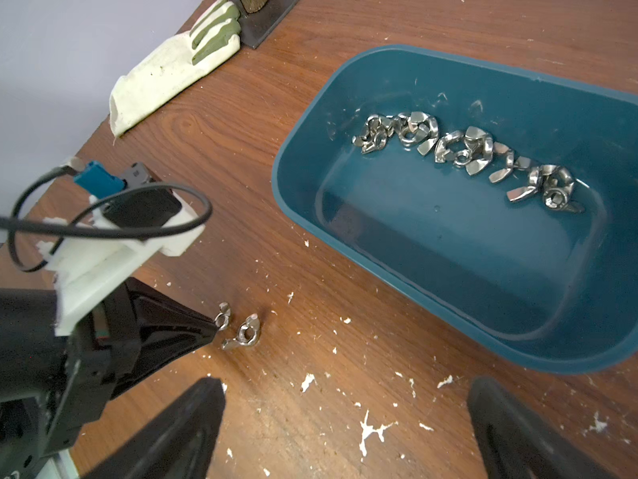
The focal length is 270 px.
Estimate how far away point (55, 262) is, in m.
0.153
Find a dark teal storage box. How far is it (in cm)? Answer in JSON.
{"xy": [554, 286], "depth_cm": 19.2}
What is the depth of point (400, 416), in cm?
19.5
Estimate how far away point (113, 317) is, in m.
0.162
